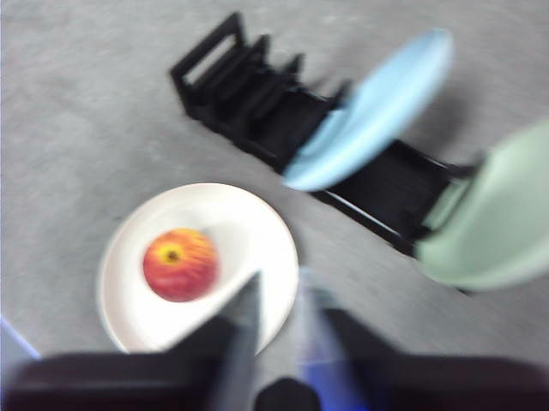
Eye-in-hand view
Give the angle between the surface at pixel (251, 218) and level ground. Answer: About 37°.
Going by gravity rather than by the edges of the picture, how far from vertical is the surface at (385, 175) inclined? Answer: About 88°.
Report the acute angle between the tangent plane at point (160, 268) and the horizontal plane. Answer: About 8°.
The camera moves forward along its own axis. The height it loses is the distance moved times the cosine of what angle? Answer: About 23°.
